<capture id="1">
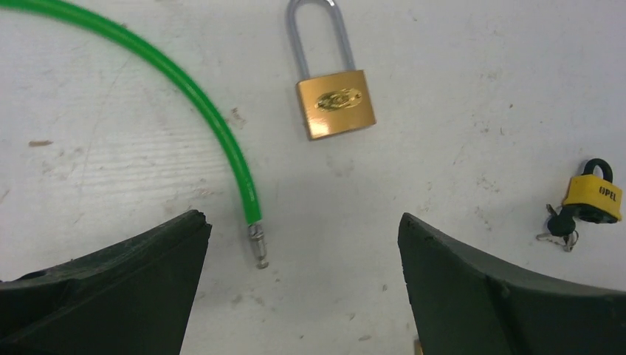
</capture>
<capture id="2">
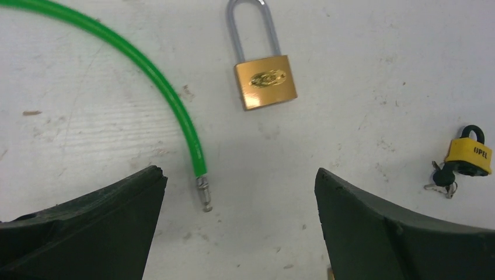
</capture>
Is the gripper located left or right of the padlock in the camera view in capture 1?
left
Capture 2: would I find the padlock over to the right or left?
right
